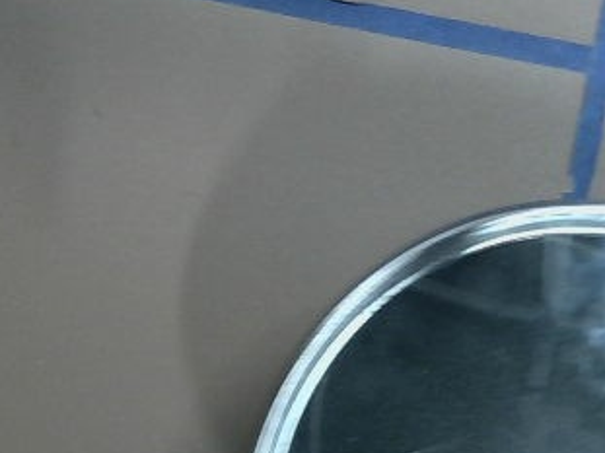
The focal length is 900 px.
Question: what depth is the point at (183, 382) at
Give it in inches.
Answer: approx. 13.1 in

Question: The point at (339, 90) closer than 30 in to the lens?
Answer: yes

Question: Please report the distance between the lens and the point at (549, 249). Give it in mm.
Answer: approx. 254 mm

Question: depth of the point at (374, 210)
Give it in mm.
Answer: approx. 326 mm

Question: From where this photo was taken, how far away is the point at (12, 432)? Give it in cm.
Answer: approx. 33.7 cm

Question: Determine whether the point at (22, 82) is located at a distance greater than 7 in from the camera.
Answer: yes

